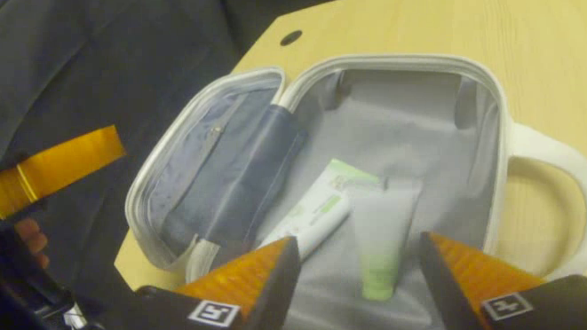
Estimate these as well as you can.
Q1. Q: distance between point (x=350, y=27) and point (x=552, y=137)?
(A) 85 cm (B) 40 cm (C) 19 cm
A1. (B)

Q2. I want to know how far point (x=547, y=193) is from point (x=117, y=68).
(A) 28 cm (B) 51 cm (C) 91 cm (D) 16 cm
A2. (C)

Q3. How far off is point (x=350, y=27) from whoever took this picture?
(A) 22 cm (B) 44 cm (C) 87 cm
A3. (B)

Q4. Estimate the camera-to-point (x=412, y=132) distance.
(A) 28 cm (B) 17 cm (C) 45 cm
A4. (A)

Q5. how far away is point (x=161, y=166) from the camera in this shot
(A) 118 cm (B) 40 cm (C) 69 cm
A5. (B)

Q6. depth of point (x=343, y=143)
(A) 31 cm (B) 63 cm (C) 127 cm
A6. (A)

